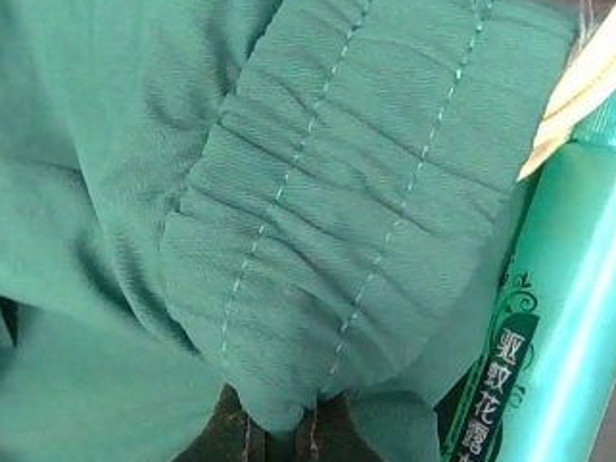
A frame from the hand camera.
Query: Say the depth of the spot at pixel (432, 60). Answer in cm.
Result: Approximately 11 cm
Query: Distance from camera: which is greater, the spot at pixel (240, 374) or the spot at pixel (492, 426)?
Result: The spot at pixel (492, 426)
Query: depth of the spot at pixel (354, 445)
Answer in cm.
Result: Approximately 10 cm
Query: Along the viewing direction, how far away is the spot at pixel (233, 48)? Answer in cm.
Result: Approximately 13 cm
